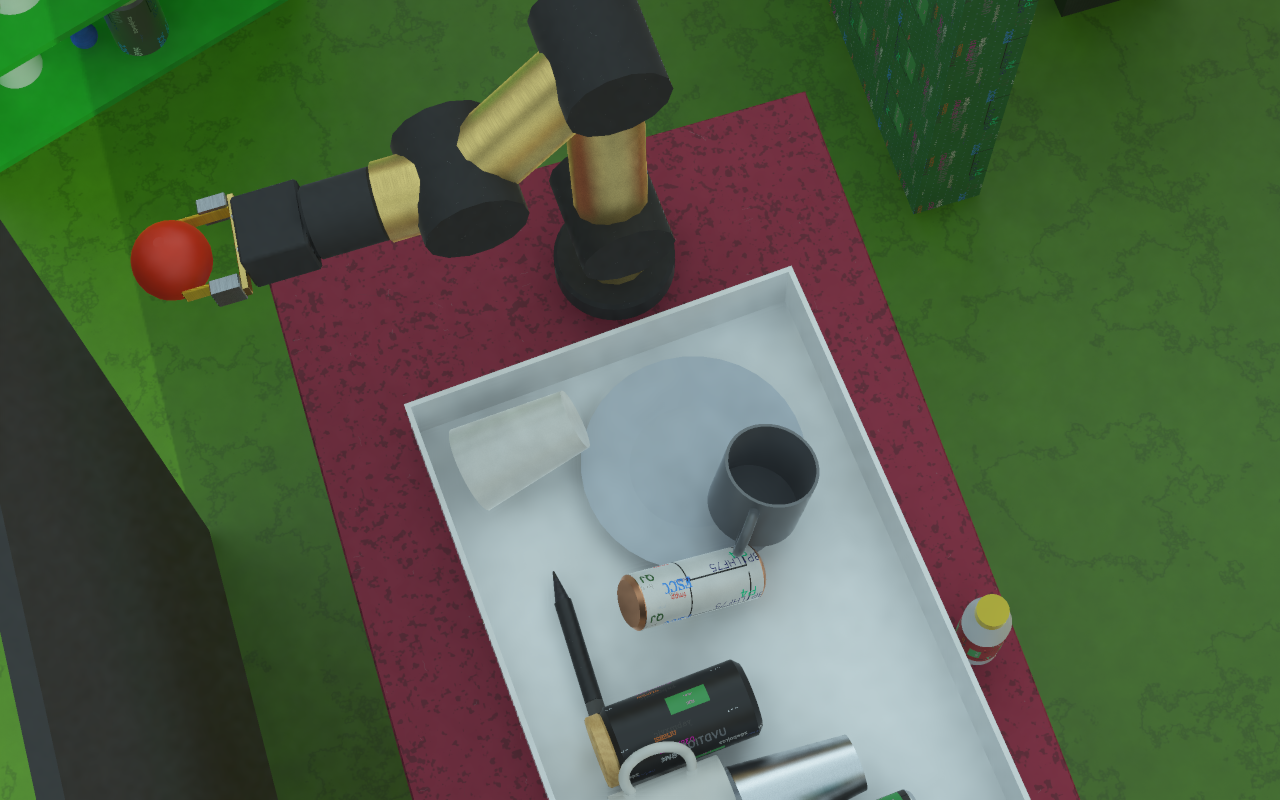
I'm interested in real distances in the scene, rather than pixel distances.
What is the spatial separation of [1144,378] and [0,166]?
65.31 inches

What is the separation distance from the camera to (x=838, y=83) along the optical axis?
3157mm

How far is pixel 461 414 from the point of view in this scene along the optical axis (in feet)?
6.954

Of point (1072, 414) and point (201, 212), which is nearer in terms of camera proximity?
point (201, 212)

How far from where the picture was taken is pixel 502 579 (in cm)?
206.7

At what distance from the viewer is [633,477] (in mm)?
2098

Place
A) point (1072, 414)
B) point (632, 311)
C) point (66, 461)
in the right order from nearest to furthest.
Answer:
point (66, 461), point (632, 311), point (1072, 414)

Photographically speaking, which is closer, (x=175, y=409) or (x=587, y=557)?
(x=587, y=557)

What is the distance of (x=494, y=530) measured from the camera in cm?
208.5

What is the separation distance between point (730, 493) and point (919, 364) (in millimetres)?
1063

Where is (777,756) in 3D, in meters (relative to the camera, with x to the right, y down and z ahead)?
(0.124, 0.322, 1.945)

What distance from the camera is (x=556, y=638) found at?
2046 mm

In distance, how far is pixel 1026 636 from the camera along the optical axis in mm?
2860

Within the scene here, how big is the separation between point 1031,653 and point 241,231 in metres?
1.416

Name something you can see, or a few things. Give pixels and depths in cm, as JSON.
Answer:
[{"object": "mug", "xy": [762, 486], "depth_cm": 206.8}]

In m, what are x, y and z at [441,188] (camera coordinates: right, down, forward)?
(-0.166, -0.177, 1.798)

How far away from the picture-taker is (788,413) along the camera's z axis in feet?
6.906

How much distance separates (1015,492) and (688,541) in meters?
0.980
